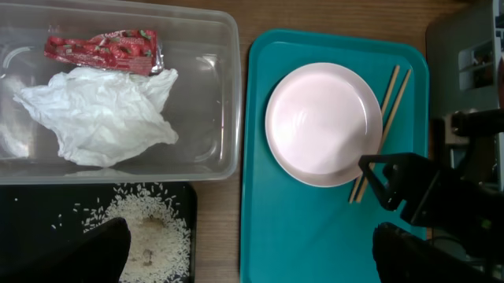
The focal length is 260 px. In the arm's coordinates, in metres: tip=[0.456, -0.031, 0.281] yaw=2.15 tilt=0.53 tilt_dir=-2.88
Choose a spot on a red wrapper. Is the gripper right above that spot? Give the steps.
Red wrapper: at (123, 50)
Going straight down, the gripper lands at: (218, 178)
Error right in the image: about -0.121 m
Error up in the image: about 0.159 m
Image right, in the arm's axes = (cos(yaw), sin(yaw)) = (cos(2.15), sin(2.15)) = (-0.547, 0.837)
Image up, in the arm's axes = (-sin(yaw), cos(yaw)) = (-0.837, -0.547)
Move = error right * image right + error up * image up = -0.121 * (-0.547, 0.837) + 0.159 * (-0.837, -0.547) = (-0.067, -0.188) m
New position = tip + move = (0.456, -0.031) + (-0.067, -0.188) = (0.389, -0.219) m
Length of the move = sqrt((-0.067)^2 + (-0.188)^2) = 0.200 m
Lined up (within 0.02 m)? 0.200 >= 0.02, so no
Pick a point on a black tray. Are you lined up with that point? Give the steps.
Black tray: at (30, 238)
Going straight down, the gripper lands at: (218, 178)
Error right in the image: about -0.241 m
Error up in the image: about -0.084 m
Image right, in the arm's axes = (cos(yaw), sin(yaw)) = (cos(2.15), sin(2.15)) = (-0.547, 0.837)
Image up, in the arm's axes = (-sin(yaw), cos(yaw)) = (-0.837, -0.547)
Move = error right * image right + error up * image up = -0.241 * (-0.547, 0.837) + (-0.084) * (-0.837, -0.547) = (0.202, -0.156) m
New position = tip + move = (0.456, -0.031) + (0.202, -0.156) = (0.658, -0.187) m
Length of the move = sqrt(0.202^2 + (-0.156)^2) = 0.255 m
Lined up (within 0.02 m)? 0.255 >= 0.02, so no
